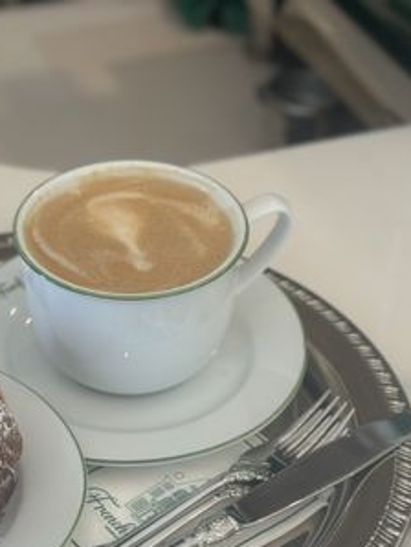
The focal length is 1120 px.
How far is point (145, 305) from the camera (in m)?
0.581
